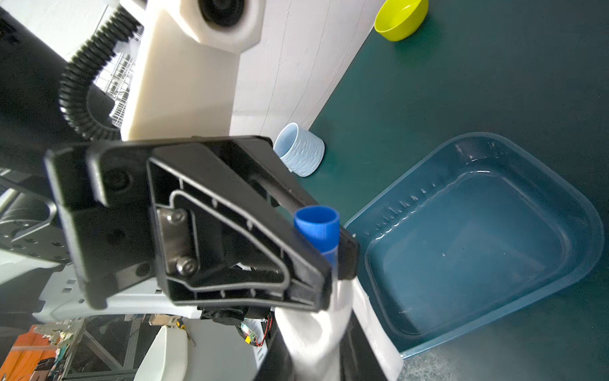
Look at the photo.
Estimate the true distance between the spot at pixel (450, 327) and the spot at pixel (382, 104). (Unit: centimetres) Leave out the unit.
37.6
Does the spot at pixel (382, 104) lie farther from the camera than the spot at pixel (227, 94)? (Y/N)
Y.
How far does the spot at pixel (189, 298) lie from the point of view of this shot? (Unit: centimetres) Leave out the unit.
10.0
I need the actual distance from the spot at pixel (389, 129) to the spot at pixel (396, 372), not the on-screen one. (Unit: centimetres) Leave out the unit.
39.4
Checking: how far is the spot at pixel (396, 372) from my camera right now? (Unit: centimetres) Leave out the unit.
9.8
Which is closer to the camera if you compare the spot at pixel (389, 129) and the spot at pixel (470, 156)?
spot at pixel (470, 156)
How far is the spot at pixel (450, 327) from where the picture was taken? (Unit: centimetres) Leave out the unit.
24.6
